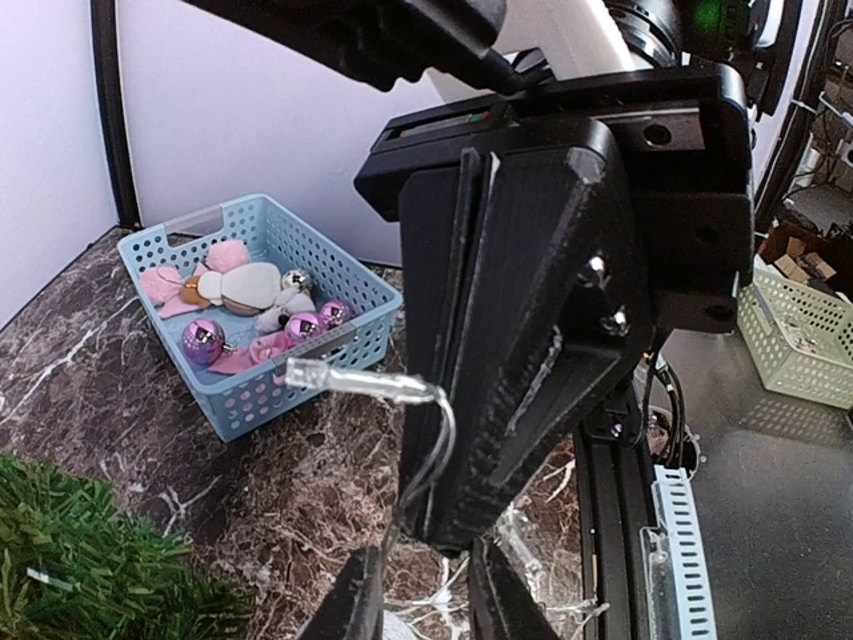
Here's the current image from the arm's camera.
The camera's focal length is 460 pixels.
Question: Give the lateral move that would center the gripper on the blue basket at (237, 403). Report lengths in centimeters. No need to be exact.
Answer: It comes to 15 centimeters left.

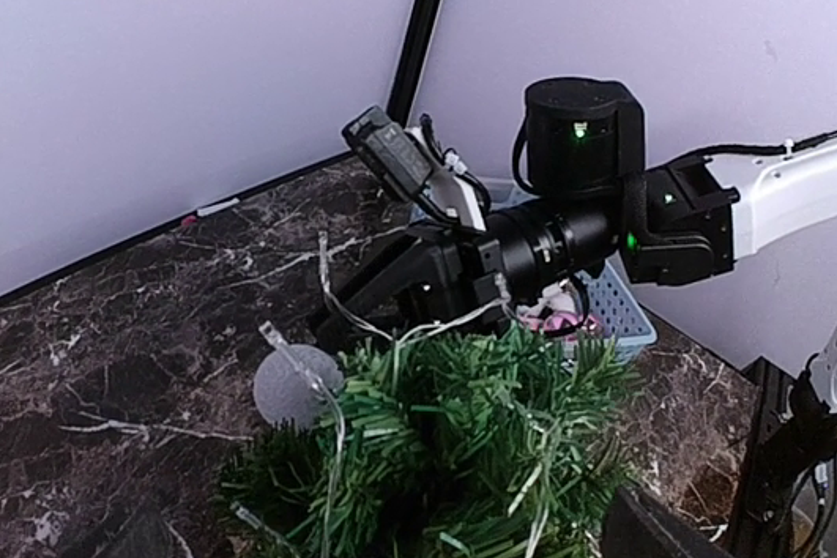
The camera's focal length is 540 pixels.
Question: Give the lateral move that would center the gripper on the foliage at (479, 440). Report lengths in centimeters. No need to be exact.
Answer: It comes to 3 centimeters right.

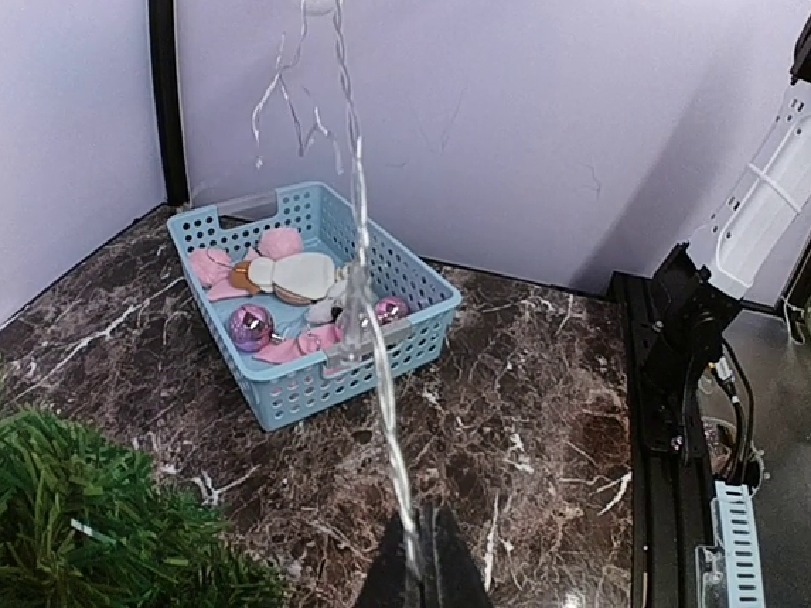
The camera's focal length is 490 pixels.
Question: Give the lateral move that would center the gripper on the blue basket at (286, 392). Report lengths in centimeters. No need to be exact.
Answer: It comes to 10 centimeters left.

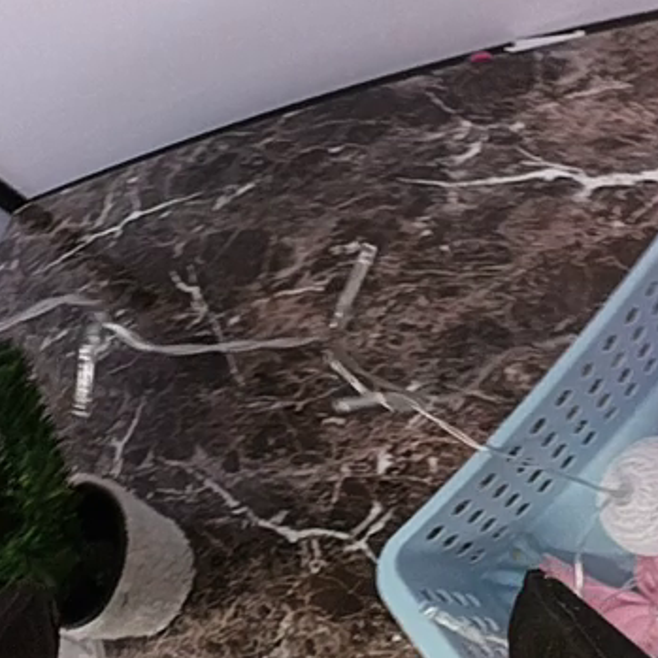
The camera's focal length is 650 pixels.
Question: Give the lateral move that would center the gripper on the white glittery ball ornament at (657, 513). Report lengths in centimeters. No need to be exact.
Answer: It comes to 15 centimeters right.

